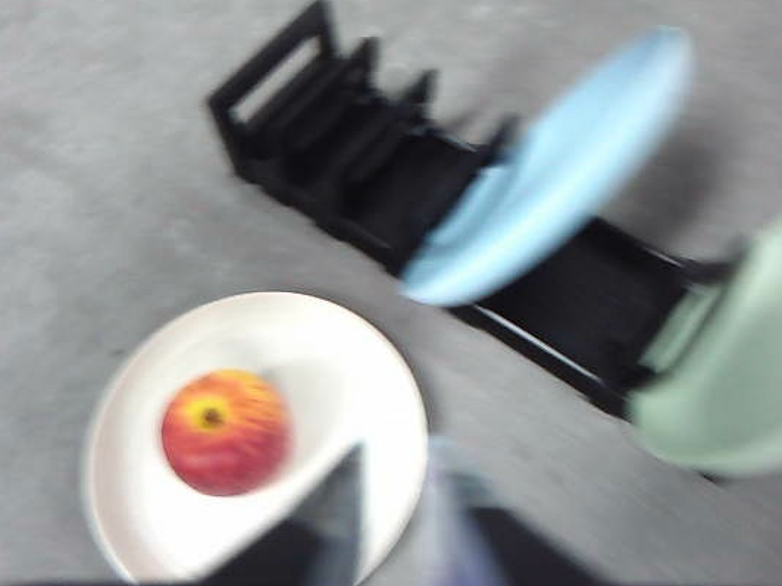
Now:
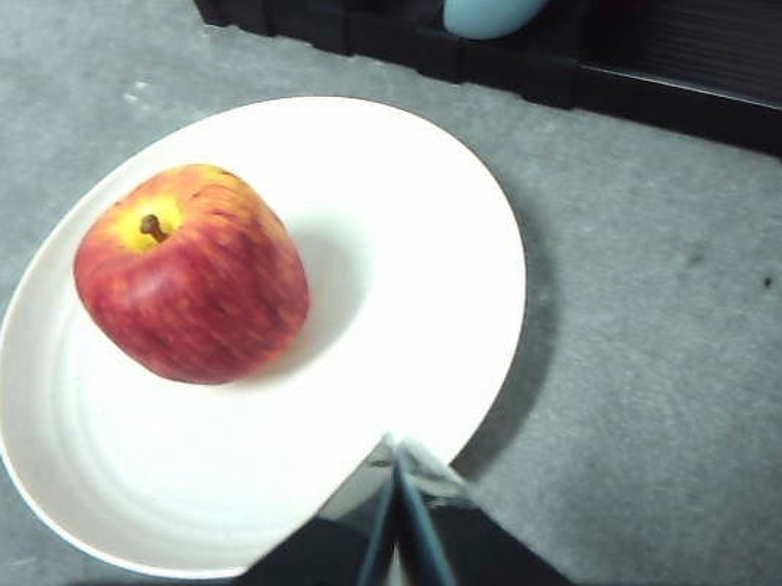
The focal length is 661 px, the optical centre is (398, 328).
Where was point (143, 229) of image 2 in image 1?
[205, 416]
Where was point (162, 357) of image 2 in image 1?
[206, 491]
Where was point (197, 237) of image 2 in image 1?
[240, 435]
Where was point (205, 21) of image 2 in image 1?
[235, 174]
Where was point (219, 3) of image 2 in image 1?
[248, 171]
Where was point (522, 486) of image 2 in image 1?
[400, 583]
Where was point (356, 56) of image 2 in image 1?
[343, 240]
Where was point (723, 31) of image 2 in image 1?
[580, 292]
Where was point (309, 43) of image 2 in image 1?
[311, 220]
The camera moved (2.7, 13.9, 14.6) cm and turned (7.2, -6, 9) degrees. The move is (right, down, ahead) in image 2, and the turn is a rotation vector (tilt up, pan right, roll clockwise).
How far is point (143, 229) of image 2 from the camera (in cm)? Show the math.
In image 1: (205, 416)
Lens distortion: small
Corrected for the turn = (205, 416) rotated by (-7.2, 6, -9) degrees = (296, 523)
Shift in y = 523 − 229 = 294 px
Pixels from centre = 523 − 328 = 195 px
Depth = (focal length × move down − pixels from centre × move ahead) / shift = (661 × 13.9 − 195 × 14.6) / 294 = (9187.9 − 2847) / 294 = 6340.9 / 294 = 21.6 cm
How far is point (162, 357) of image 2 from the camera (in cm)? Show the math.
In image 1: (206, 491)
Lens distortion: small
Corrected for the turn = (206, 491) rotated by (-7.2, 6, -9) degrees = (307, 601)
Shift in y = 601 − 357 = 244 px
Pixels from centre = 601 − 328 = 273 px
Depth = (focal length × move down − pixels from centre × move ahead) / shift = (661 × 13.9 − 273 × 14.6) / 244 = (9187.9 − 3985.8) / 244 = 5202.1 / 244 = 21.3 cm
